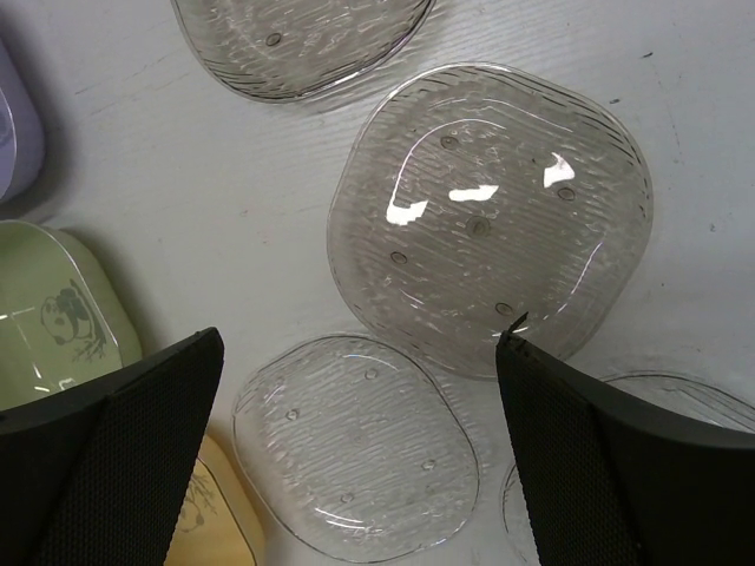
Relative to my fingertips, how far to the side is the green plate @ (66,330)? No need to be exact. That's 22 cm to the left.
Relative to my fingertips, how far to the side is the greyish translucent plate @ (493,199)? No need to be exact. That's 6 cm to the right.
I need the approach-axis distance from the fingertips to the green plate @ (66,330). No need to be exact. About 10 cm along the axis.
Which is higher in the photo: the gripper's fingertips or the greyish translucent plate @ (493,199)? In the photo, the greyish translucent plate @ (493,199) appears higher than the gripper's fingertips.
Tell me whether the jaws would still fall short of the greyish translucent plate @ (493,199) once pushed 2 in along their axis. Yes
